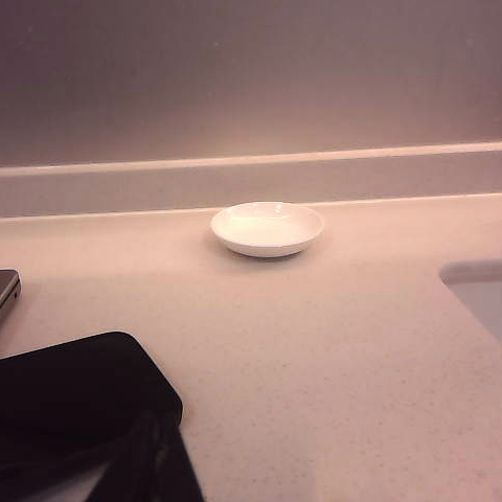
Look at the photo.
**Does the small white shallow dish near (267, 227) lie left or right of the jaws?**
The answer is right.

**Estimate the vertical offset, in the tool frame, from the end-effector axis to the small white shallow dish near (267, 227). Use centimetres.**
It's 14 centimeters down.

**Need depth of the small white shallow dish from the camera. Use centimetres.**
I'd estimate 45 centimeters.

